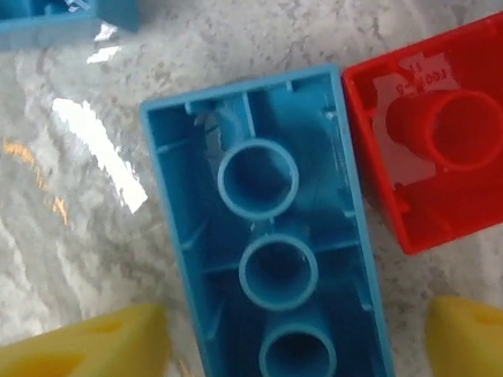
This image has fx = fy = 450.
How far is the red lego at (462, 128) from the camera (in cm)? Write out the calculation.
Actual size: about 3.0 cm
Endpoints: (431, 40), (495, 222)
Size in pixels = sqrt((495 - 431)^2 + (222 - 40)^2) = 193 px
Distance = focal length * actual size / size in pixels = 450 * 3.0 / 193 = 7.0 cm
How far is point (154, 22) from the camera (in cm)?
9.2
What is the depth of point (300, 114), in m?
0.091
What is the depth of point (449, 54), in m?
0.089
